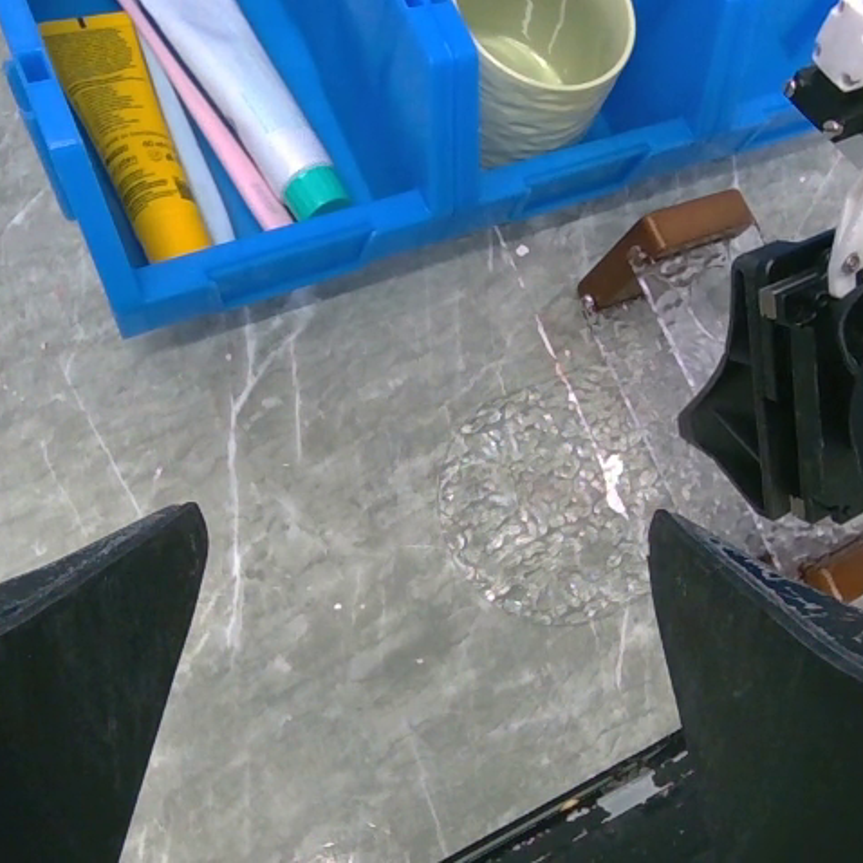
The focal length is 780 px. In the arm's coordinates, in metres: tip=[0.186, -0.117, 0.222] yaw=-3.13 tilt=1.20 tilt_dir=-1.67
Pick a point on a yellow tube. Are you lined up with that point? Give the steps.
Yellow tube: at (92, 42)
Where the gripper would land if lowered vertically: (310, 610)
Gap right in the picture ≈ -0.123 m
Gap up in the picture ≈ 0.260 m
Picture right, in the arm's axes = (cos(yaw), sin(yaw)) = (cos(-3.13), sin(-3.13)) = (-1.000, -0.012)
Picture up, in the arm's axes = (-sin(yaw), cos(yaw)) = (0.012, -1.000)
Move = gap right · picture right + gap up · picture up = -0.123 · (-1.000, -0.012) + 0.260 · (0.012, -1.000) = (0.126, -0.259) m
Goal = tip + move = (0.186, -0.117) + (0.126, -0.259) = (0.312, -0.376) m
Distance to move = √(0.126² + (-0.259)²) = 0.288 m
Lined up (within 0.02 m)? 0.288 ≥ 0.02, so no
